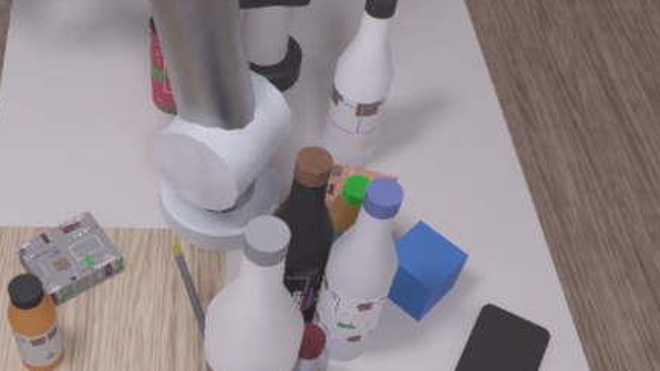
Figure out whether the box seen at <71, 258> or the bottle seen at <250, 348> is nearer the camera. the bottle
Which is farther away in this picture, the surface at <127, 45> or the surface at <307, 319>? the surface at <127, 45>
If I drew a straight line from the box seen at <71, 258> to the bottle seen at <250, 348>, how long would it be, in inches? 12.2in
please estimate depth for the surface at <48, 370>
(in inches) 30.6in
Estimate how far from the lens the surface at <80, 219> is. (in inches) 34.1in
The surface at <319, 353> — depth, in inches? 28.8in
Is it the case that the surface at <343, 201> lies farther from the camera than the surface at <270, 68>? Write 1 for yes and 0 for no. 0
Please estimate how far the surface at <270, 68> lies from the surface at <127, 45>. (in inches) 7.8in
